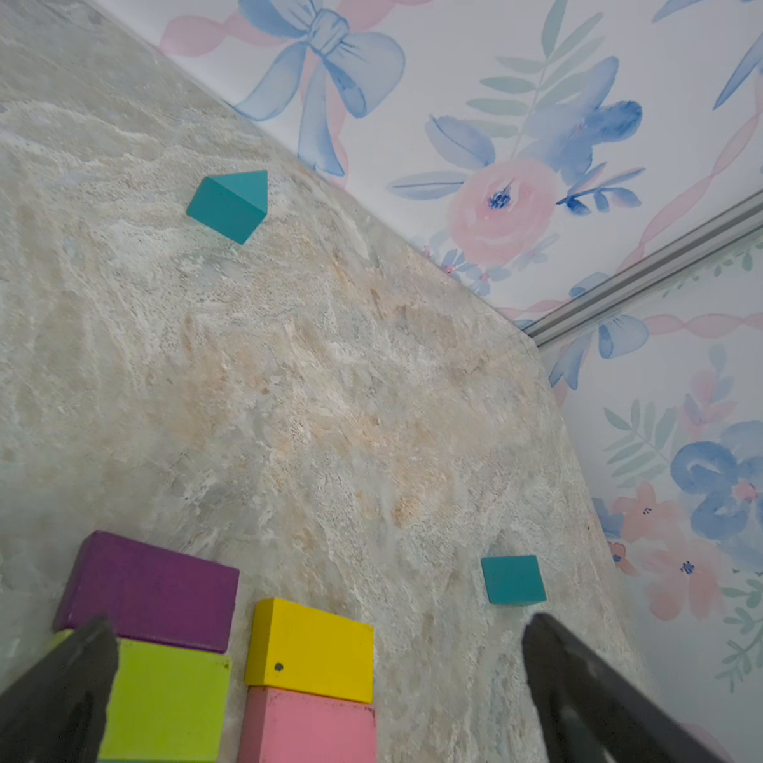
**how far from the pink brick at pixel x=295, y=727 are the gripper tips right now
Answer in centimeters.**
Roughly 10.4 cm.

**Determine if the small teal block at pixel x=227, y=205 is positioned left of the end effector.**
yes

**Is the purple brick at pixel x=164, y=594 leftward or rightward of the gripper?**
Pretty sure it's left.

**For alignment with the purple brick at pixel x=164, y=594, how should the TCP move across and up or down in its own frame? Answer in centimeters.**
It's 5.8 cm to the left and 4.6 cm down in the gripper's frame.

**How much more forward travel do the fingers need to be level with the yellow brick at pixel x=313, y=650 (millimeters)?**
Something like 55 mm.

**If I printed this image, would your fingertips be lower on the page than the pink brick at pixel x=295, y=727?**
No.

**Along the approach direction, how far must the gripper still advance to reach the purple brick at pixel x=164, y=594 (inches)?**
Close to 1.8 in.

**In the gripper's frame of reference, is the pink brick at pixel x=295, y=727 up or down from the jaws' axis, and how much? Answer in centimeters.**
The up/down offset of the pink brick at pixel x=295, y=727 from the tool axis, in the gripper frame, is 9.8 cm down.

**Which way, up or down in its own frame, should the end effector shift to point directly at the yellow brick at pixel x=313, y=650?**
In gripper coordinates, pointing straight at the yellow brick at pixel x=313, y=650 requires the gripper to move down.

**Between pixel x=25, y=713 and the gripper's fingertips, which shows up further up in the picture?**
In the picture, the gripper's fingertips appear further up.

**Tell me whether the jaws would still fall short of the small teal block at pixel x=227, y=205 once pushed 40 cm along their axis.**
no

